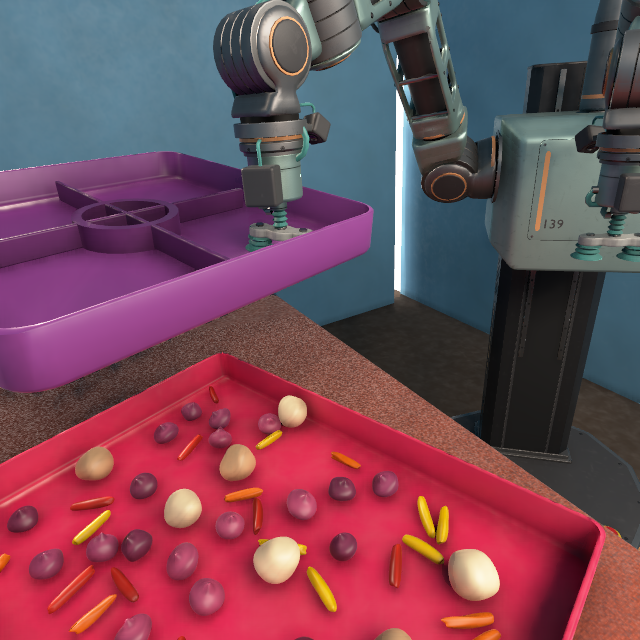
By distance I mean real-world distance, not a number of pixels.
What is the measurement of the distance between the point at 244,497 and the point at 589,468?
3.415 ft

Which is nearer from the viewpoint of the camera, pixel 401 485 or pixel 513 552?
pixel 513 552

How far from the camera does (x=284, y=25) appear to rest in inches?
14.56

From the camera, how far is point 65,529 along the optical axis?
1.910 ft

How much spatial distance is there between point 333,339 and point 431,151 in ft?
1.450

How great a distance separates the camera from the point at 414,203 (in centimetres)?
268.0

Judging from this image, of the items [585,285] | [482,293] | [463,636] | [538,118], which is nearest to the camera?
[463,636]

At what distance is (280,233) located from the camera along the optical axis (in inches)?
18.23

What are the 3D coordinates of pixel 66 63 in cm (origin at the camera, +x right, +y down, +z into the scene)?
(-92.6, -93.7, 164.6)

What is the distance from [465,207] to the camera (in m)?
2.352

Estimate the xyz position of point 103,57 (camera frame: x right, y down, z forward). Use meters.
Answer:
(-0.814, -0.987, 1.696)

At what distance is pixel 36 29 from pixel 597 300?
1972 mm

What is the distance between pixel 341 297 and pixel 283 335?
1.636m

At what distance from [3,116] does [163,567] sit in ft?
5.777

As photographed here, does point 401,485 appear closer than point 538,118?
Yes

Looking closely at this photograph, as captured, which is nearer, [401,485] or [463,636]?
[463,636]

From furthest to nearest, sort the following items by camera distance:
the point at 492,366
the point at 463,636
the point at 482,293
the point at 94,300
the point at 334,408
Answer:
the point at 482,293
the point at 492,366
the point at 334,408
the point at 463,636
the point at 94,300

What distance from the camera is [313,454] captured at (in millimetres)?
679

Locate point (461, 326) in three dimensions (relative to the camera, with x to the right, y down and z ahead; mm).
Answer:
(801, 37, 2552)

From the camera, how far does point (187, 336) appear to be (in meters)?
1.081

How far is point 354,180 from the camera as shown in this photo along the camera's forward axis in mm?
2435

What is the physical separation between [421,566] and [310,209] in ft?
1.434

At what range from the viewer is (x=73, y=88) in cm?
168.2
